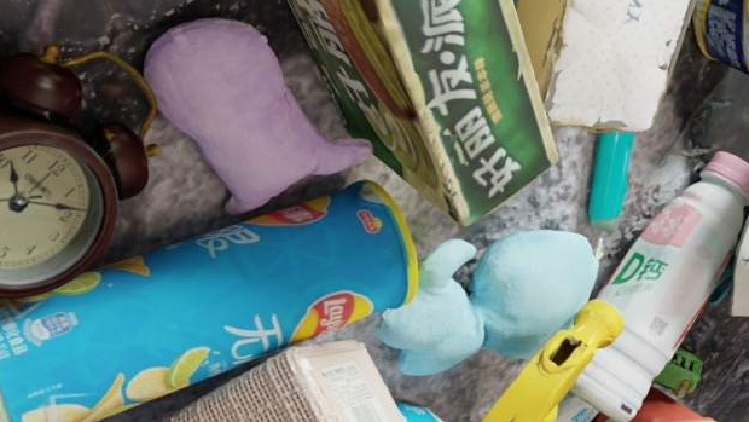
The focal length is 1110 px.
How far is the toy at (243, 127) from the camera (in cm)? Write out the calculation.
Edge pixels: (185, 22), (296, 183)
Real size ~ 9.1 cm
Size in pixels = sqrt((296 - 185)**2 + (183 - 22)**2) = 196 px
Depth = focal length * real size / size in pixels = 1110 * 9.1 / 196 = 51.5 cm
